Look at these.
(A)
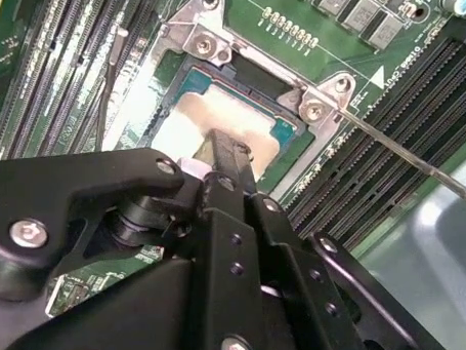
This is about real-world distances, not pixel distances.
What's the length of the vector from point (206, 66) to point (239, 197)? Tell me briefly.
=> Somewhere around 0.053 m.
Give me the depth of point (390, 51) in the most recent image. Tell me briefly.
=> Looks like 0.147 m.
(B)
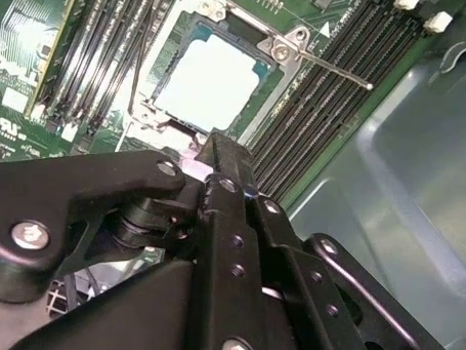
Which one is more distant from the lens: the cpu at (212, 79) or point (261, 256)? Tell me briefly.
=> It would be the cpu at (212, 79).
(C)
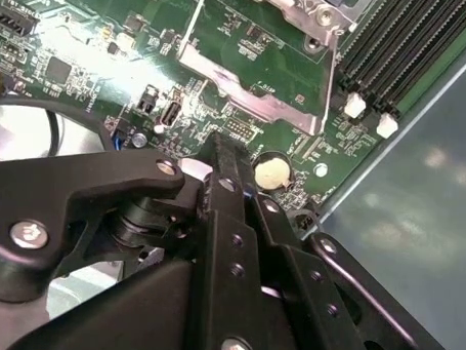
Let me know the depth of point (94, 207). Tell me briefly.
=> Depth: 0.091 m.
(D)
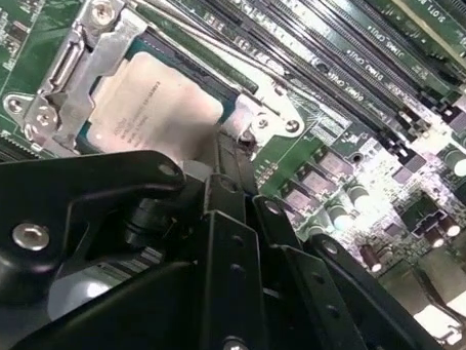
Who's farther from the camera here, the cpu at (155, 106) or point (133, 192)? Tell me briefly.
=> The cpu at (155, 106).
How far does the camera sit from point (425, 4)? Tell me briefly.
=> Close to 0.146 m.
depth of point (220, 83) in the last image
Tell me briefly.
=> 0.151 m from the camera.
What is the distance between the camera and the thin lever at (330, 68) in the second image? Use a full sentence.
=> The camera is 0.229 m from the thin lever at (330, 68) in the second image.
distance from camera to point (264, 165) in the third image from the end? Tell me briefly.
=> 0.260 m, roughly.
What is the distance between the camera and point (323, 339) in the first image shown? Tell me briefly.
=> Around 0.077 m.
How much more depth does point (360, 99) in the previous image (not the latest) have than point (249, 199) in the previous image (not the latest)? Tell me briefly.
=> 0.060 m farther.
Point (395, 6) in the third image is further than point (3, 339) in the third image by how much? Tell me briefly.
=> 0.130 m more distance.
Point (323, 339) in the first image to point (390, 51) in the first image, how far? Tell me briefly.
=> It comes to 0.109 m.
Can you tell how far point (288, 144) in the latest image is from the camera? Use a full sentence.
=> The camera is 0.171 m from point (288, 144) in the latest image.
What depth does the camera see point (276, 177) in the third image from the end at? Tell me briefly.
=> Roughly 0.266 m from the viewpoint.
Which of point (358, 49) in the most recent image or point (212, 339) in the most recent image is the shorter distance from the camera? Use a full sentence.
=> Point (212, 339) in the most recent image is the nearer one.
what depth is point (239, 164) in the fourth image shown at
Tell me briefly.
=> The depth is 0.149 m.
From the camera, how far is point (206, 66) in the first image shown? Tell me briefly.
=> Its depth is about 0.143 m.
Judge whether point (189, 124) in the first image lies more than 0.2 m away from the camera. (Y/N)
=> N.
